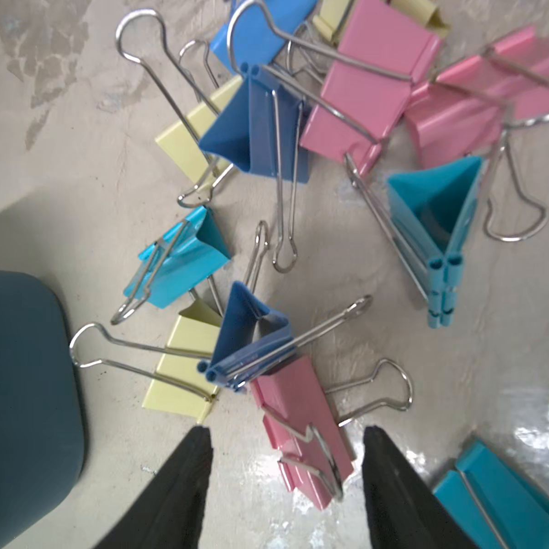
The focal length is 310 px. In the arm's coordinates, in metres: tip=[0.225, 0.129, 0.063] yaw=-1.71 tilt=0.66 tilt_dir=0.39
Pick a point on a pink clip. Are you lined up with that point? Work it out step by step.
Pink clip: pixel (308, 413)
Spot straight below the gripper: (323, 405)
Gap right in the image ≈ -0.005 m
Gap up in the image ≈ -0.002 m
Image right, in the arm's axes = (cos(yaw), sin(yaw)) = (cos(-1.71), sin(-1.71)) = (-0.139, -0.990)
Image up, in the arm's axes = (-sin(yaw), cos(yaw)) = (0.990, -0.139)
Move = gap right × image right + gap up × image up = -0.005 × (-0.139, -0.990) + (-0.002) × (0.990, -0.139) = (-0.001, 0.005) m
Goal = tip + move = (0.225, 0.129) + (-0.001, 0.005) = (0.224, 0.134) m
Length of the move = √((-0.001)² + 0.005²) = 0.005 m
Lined up (within 0.02 m)? 0.005 < 0.02, so yes
